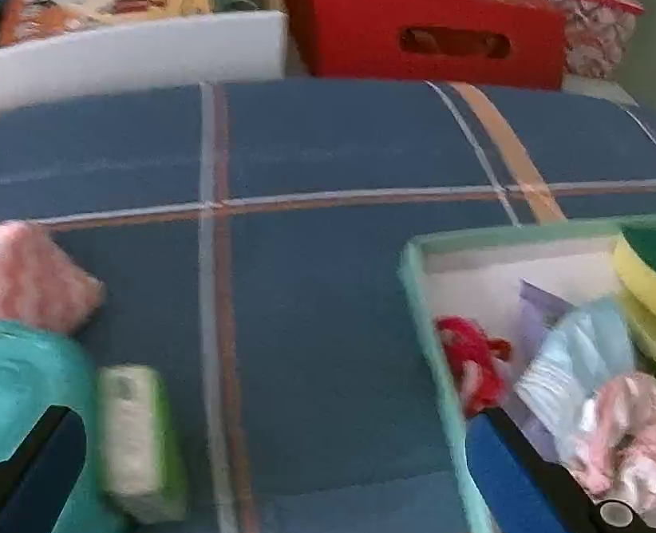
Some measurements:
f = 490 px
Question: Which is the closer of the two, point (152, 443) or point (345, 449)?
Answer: point (152, 443)

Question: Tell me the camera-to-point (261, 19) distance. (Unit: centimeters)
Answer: 39.3

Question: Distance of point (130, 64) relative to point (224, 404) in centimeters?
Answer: 32.2

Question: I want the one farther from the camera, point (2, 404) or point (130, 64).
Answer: point (130, 64)

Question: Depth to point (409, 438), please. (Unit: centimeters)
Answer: 21.8

